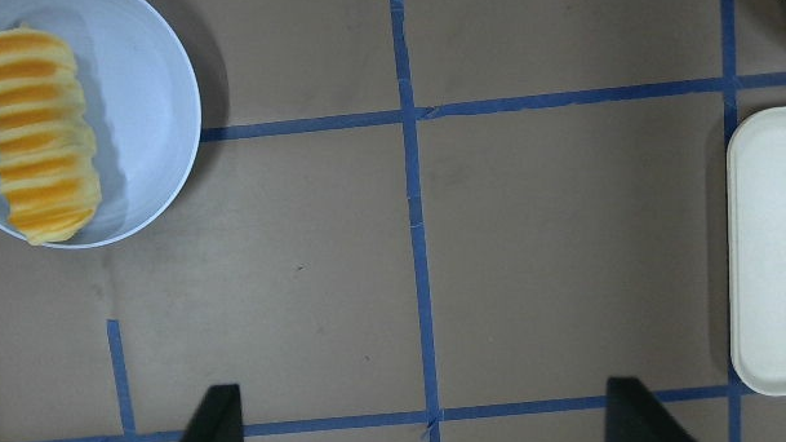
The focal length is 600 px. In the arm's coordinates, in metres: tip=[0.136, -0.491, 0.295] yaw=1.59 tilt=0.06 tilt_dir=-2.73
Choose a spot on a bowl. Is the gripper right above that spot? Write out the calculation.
Bowl: pixel (136, 75)
Where the gripper would land: (401, 229)
Error right in the picture ≈ -0.197 m
Error up in the picture ≈ 0.121 m
Picture right, in the arm's axes = (cos(yaw), sin(yaw)) = (cos(1.59), sin(1.59)) = (-0.019, 1.000)
Picture up, in the arm's axes = (-sin(yaw), cos(yaw)) = (-1.000, -0.019)
Move = error right · picture right + error up · picture up = -0.197 · (-0.019, 1.000) + 0.121 · (-1.000, -0.019) = (-0.117, -0.199) m
Target = tip + move = (0.136, -0.491) + (-0.117, -0.199) = (0.019, -0.690) m
Distance to move = √((-0.117)² + (-0.199)²) = 0.231 m
Lined up (within 0.02 m)? 0.231 ≥ 0.02, so no
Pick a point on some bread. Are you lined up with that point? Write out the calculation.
Bread: pixel (44, 140)
Where the gripper would land: (401, 229)
Error right in the picture ≈ -0.246 m
Error up in the picture ≈ 0.074 m
Picture right, in the arm's axes = (cos(yaw), sin(yaw)) = (cos(1.59), sin(1.59)) = (-0.019, 1.000)
Picture up, in the arm's axes = (-sin(yaw), cos(yaw)) = (-1.000, -0.019)
Move = error right · picture right + error up · picture up = -0.246 · (-0.019, 1.000) + 0.074 · (-1.000, -0.019) = (-0.069, -0.247) m
Target = tip + move = (0.136, -0.491) + (-0.069, -0.247) = (0.067, -0.738) m
Distance to move = √((-0.069)² + (-0.247)²) = 0.256 m
Lined up (within 0.02 m)? 0.256 ≥ 0.02, so no
